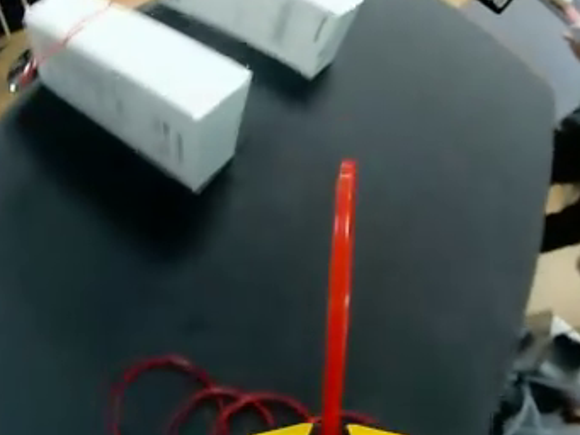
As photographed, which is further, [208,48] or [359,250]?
[208,48]

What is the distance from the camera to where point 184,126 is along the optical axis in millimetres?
256

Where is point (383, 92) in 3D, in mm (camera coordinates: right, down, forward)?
(123, -176, 466)

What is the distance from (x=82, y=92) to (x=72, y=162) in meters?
0.072

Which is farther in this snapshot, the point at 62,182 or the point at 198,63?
the point at 62,182

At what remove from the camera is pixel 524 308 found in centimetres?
37.8

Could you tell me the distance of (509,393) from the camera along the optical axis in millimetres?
853

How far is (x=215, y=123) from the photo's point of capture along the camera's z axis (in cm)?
27.1

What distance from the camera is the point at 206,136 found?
27.5 centimetres

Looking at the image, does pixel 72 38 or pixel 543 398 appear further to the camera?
pixel 543 398

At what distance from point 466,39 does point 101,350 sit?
2.626ft

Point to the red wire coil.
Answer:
(182, 405)

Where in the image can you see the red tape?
(339, 293)

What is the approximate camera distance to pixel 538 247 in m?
0.429

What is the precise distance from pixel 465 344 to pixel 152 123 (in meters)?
0.376

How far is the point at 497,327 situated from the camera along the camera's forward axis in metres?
0.356

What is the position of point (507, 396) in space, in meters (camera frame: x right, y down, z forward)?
(0.665, 0.539, 0.859)

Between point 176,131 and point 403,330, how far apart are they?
276mm

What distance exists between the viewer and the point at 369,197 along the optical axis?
38.4 centimetres
